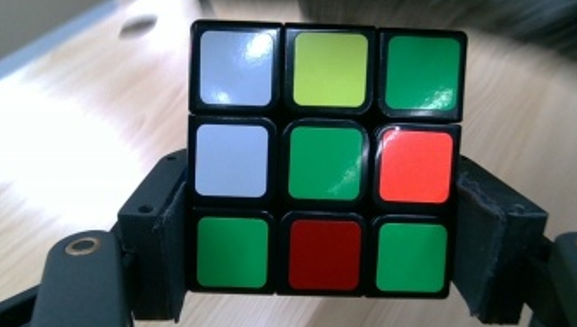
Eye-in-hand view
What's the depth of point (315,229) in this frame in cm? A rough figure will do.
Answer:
8 cm.
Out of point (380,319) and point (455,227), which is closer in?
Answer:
Point (455,227).
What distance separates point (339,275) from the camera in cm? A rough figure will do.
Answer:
9 cm.
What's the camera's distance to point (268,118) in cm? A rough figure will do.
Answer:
8 cm.
